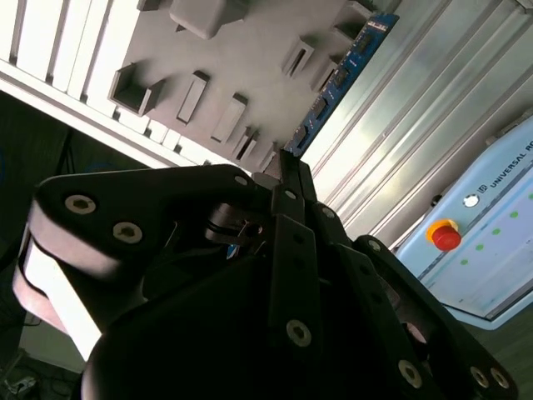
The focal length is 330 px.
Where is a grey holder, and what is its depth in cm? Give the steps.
Position in the image: (128, 95)
Endpoints: (113, 78), (157, 99)
Size in pixels = sqrt((157 - 113)**2 + (99 - 78)**2) = 49 px
Physical size ~ 4.7 cm
Depth = focal length * physical size / size in pixels = 330 * 4.7 / 49 = 31.7 cm
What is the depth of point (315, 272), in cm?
8.8
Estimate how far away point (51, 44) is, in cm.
34.9
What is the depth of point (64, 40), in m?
0.35
